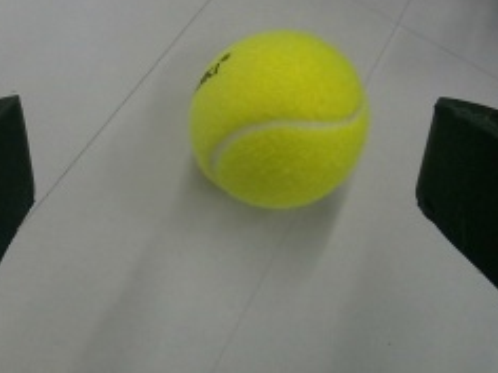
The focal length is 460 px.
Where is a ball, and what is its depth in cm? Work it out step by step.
Location: (277, 119)
Edge pixels: (190, 119), (368, 119)
Size in pixels = 368 - 190 = 178 px
Real size: about 6.2 cm
Depth = focal length * real size / size in pixels = 460 * 6.2 / 178 = 16.0 cm
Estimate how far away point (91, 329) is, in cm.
16.7
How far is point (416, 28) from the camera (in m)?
0.256
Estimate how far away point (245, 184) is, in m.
0.159
